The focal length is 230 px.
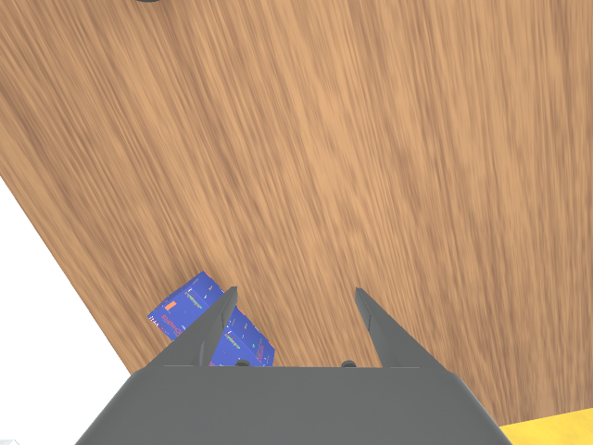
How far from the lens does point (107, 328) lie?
0.32m

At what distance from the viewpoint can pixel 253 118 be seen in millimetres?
246

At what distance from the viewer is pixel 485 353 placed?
317mm

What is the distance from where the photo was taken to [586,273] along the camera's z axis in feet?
0.93

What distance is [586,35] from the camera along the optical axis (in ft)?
0.72

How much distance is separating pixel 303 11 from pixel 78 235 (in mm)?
365

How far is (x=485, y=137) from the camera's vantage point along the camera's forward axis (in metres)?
0.24

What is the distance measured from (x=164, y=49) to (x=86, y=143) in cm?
13.7

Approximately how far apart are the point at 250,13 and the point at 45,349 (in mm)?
1751

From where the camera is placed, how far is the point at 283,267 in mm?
291

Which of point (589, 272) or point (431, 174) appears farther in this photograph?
point (589, 272)

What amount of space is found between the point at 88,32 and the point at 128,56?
4.2 centimetres

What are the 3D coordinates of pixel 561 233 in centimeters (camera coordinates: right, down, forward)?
(31.5, 1.3, 27.0)

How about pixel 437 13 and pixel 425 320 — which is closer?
pixel 437 13

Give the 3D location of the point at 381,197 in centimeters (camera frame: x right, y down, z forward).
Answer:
(9.9, -3.0, 26.5)

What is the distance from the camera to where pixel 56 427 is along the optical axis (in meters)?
1.29

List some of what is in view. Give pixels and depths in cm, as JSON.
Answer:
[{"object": "box", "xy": [235, 334], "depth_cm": 27.3}]

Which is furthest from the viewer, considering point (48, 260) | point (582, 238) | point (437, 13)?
point (48, 260)
